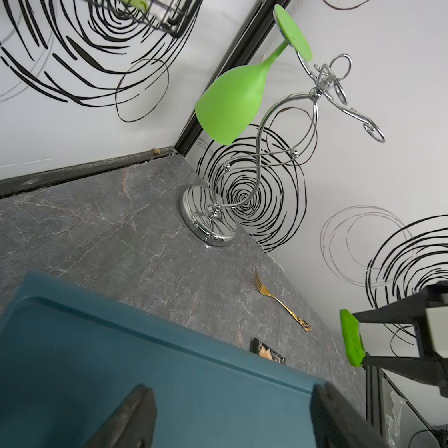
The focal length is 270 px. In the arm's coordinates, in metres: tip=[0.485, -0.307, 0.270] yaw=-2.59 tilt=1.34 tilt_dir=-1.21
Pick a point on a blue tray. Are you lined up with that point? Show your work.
Blue tray: pixel (73, 347)
Going straight down, the gripper lands at: (177, 421)
Gap right in the image: about -0.050 m
Gap up in the image: about 0.019 m
Image right, in the arm's axes = (cos(yaw), sin(yaw)) = (cos(-2.59), sin(-2.59)) = (-0.852, -0.524)
Image up, in the arm's axes = (-sin(yaw), cos(yaw)) = (0.524, -0.852)
Move = gap right * image right + gap up * image up = -0.050 * (-0.852, -0.524) + 0.019 * (0.524, -0.852) = (0.053, 0.010) m
Goal = tip + move = (0.485, -0.307) + (0.053, 0.010) = (0.538, -0.297) m
Distance to move = sqrt(0.053^2 + 0.010^2) = 0.054 m
Lined up (within 0.02 m)? 0.054 >= 0.02, so no
